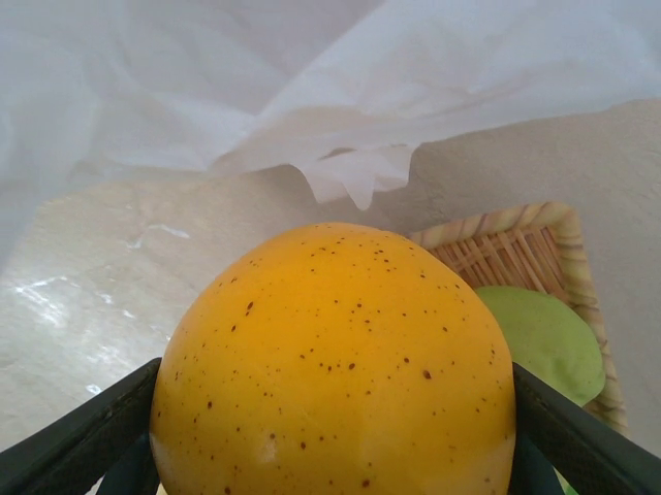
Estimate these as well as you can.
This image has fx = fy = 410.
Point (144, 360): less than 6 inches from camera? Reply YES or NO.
NO.
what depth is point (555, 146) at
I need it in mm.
Somewhere near 223 millimeters.
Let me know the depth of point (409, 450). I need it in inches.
2.5 inches or so.
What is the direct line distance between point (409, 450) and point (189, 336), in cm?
The distance is about 4.5 centimeters.
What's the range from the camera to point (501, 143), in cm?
21.9 centimeters.
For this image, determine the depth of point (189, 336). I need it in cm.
Point (189, 336) sits about 7.8 centimeters away.
